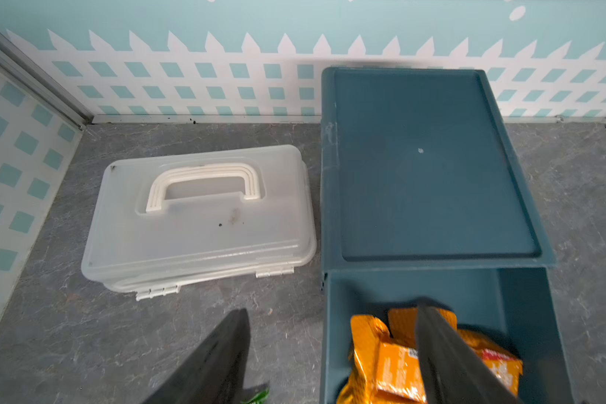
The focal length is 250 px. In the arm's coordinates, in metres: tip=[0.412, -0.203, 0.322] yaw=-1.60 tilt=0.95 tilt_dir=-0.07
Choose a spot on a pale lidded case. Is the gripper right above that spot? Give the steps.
Pale lidded case: at (199, 216)
Spot straight below the gripper: (320, 325)
Gap right in the picture ≈ -0.143 m
Gap up in the picture ≈ 0.108 m
Picture right, in the arm's axes = (cos(yaw), sin(yaw)) = (cos(-1.60), sin(-1.60)) = (-0.029, -1.000)
Picture up, in the arm's axes = (-sin(yaw), cos(yaw)) = (1.000, -0.029)
Move = gap right · picture right + gap up · picture up = -0.143 · (-0.029, -1.000) + 0.108 · (1.000, -0.029) = (0.112, 0.140) m
Goal = tip + move = (0.412, -0.203) + (0.112, 0.140) = (0.524, -0.063) m
Length of the move = √(0.112² + 0.140²) = 0.179 m
Lined up (within 0.02 m)? 0.179 ≥ 0.02, so no
